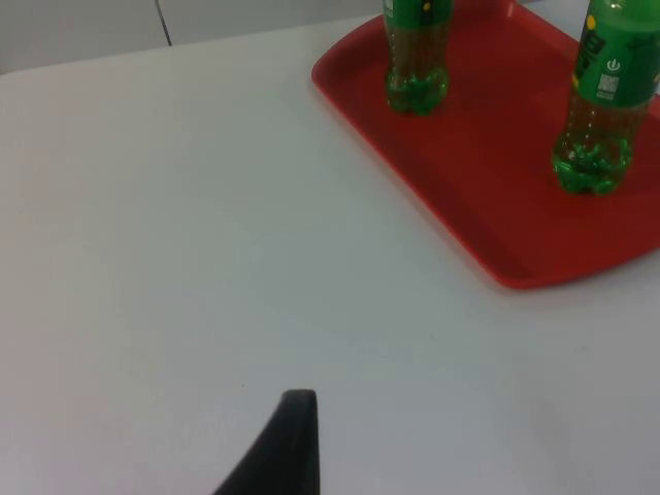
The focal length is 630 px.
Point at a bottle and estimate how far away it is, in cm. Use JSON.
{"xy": [416, 23], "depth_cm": 53.3}
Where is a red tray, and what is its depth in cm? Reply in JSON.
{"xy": [475, 159], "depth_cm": 57.0}
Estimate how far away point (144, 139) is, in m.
0.62
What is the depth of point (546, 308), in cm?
46.8
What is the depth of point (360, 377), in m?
0.44
